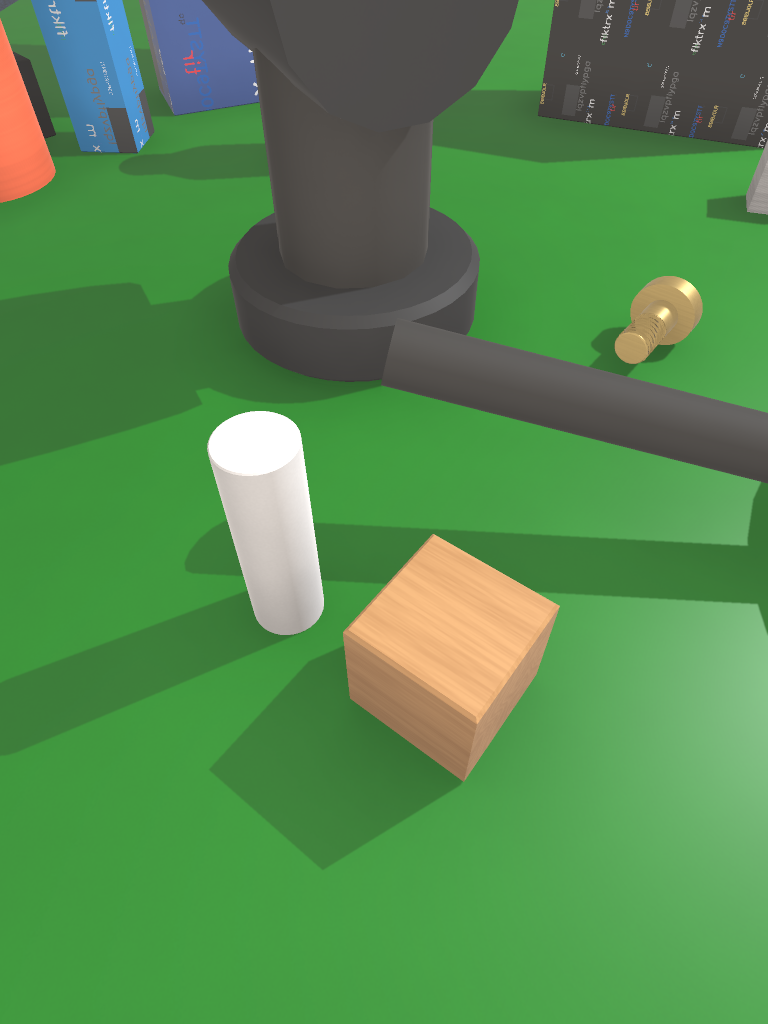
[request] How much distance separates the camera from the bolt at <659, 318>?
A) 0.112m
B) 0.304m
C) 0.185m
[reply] B)
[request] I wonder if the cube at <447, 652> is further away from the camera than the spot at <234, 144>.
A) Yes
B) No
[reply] B)
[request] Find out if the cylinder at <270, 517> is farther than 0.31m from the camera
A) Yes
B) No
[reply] B)
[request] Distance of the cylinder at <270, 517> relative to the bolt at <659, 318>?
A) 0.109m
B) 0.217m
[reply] B)
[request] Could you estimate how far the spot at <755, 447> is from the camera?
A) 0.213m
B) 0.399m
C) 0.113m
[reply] A)
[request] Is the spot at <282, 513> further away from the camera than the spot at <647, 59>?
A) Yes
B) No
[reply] B)
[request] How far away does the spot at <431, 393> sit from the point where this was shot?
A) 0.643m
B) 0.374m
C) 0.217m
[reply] C)
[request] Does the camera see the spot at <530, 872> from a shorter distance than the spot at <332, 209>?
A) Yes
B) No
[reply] A)
